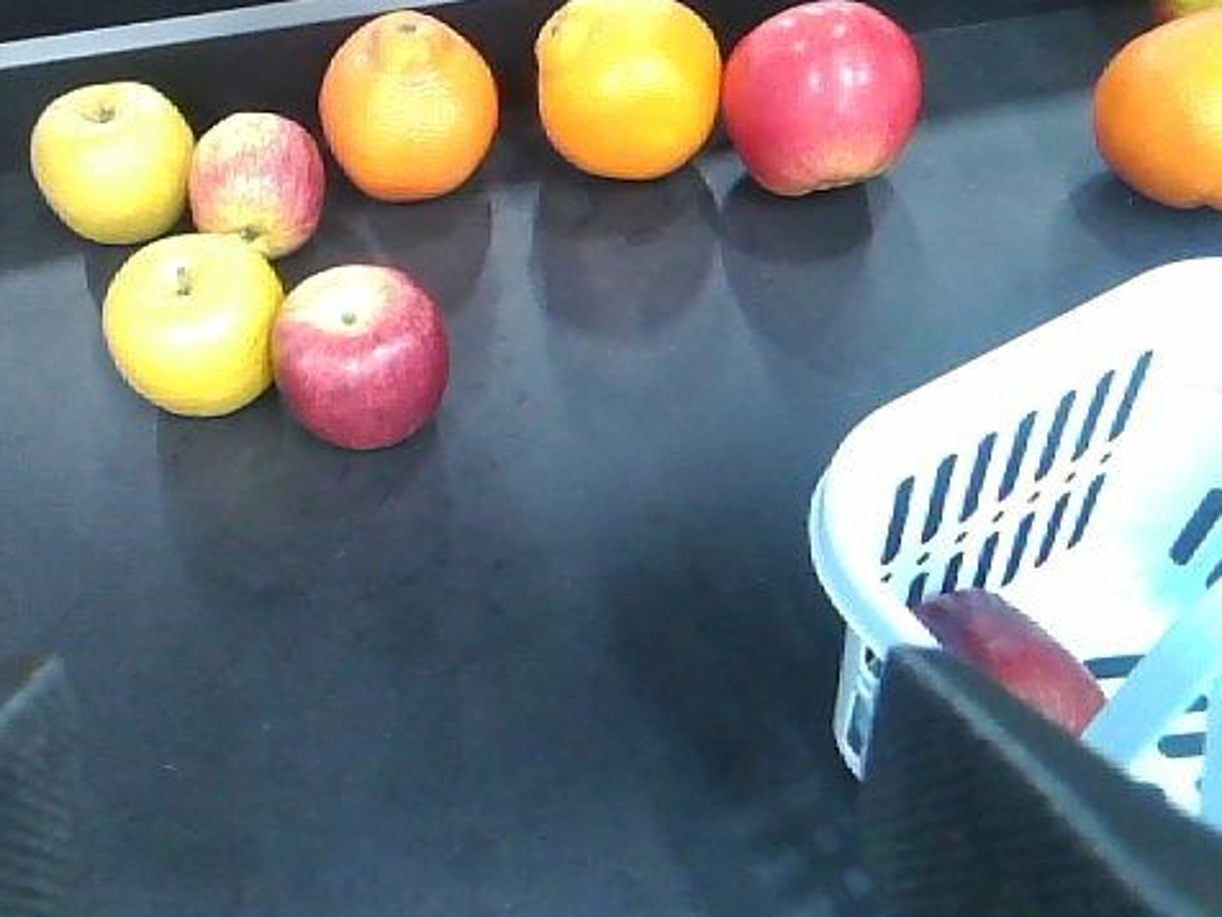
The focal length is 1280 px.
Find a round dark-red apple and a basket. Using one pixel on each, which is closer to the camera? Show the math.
Round dark-red apple: pixel (822, 80), depth ~ 59.5 cm
Basket: pixel (1112, 471), depth ~ 46.3 cm
Depths: 46.3 < 59.5
Closer to the camera: basket
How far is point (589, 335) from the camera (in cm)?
61.1
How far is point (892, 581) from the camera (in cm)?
43.3
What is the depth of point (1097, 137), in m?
0.63
